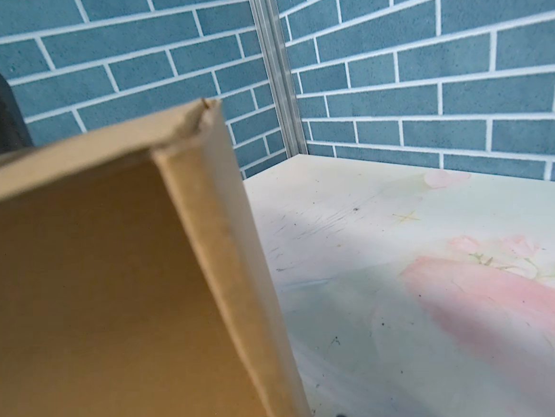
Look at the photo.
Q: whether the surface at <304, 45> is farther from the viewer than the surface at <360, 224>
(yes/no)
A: yes
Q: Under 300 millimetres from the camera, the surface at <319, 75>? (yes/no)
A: no
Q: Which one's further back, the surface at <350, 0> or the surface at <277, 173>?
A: the surface at <277, 173>
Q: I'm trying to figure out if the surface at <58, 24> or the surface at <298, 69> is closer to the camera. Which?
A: the surface at <58, 24>
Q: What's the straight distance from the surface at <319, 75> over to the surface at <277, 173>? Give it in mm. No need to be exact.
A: 175 millimetres
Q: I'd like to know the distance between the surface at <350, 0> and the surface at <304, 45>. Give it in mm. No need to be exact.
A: 123 millimetres
